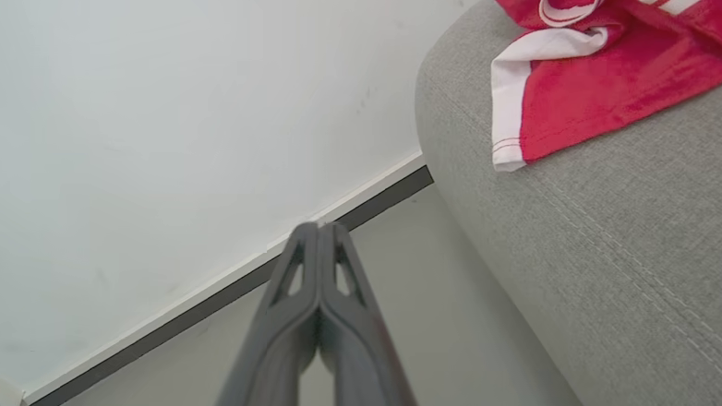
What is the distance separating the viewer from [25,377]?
34.31 inches

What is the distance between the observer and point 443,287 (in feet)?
2.177

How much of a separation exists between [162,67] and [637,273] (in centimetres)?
61.3

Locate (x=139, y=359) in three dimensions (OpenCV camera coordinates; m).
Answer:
(-0.464, 0.328, 0.900)

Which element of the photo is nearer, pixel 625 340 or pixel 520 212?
pixel 625 340

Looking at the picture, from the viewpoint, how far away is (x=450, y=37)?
42.5 cm

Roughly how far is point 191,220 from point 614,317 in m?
0.679

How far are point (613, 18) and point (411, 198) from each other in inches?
22.67

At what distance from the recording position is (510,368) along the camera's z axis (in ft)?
1.760

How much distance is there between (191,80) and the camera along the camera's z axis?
24.87 inches

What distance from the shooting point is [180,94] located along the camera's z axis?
2.094 ft

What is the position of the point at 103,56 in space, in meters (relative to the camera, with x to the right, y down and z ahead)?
(-0.353, -0.201, 0.587)

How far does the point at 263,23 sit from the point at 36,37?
11.82 inches

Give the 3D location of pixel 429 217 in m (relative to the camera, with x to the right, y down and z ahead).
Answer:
(0.113, 0.024, 0.772)

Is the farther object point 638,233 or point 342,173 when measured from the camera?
point 342,173

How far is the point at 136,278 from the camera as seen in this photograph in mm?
798

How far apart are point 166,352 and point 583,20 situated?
896 millimetres

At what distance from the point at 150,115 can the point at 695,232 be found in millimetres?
656

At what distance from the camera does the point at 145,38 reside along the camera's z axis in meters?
0.588

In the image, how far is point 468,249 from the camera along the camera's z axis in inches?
26.89

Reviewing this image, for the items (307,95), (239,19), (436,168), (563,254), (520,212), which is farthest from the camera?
(307,95)

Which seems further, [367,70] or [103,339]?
[103,339]

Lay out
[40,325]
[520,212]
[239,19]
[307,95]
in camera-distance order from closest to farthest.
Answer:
[520,212]
[239,19]
[307,95]
[40,325]
